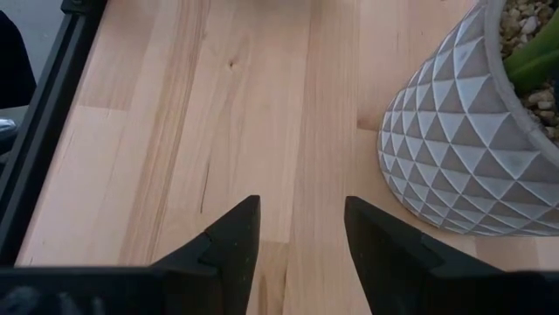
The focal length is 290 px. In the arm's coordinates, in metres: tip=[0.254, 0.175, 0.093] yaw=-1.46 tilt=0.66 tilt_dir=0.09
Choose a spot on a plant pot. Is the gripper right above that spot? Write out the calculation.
Plant pot: at (468, 154)
Spot straight below the gripper: (291, 224)
Offset right in the picture ≈ 0.079 m
Offset up in the picture ≈ 0.026 m
Picture right, in the arm's axes = (cos(yaw), sin(yaw)) = (cos(-1.46), sin(-1.46)) = (0.111, -0.994)
Picture up, in the arm's axes = (-sin(yaw), cos(yaw)) = (0.994, 0.111)
Move = offset right × picture right + offset up × picture up = 0.079 × (0.111, -0.994) + 0.026 × (0.994, 0.111) = (0.035, -0.076) m
New position = tip + move = (0.254, 0.175) + (0.035, -0.076) = (0.289, 0.099) m
Distance to move = √(0.035² + (-0.076)²) = 0.084 m
Lined up (within 0.02 m)? 0.084 ≥ 0.02, so no
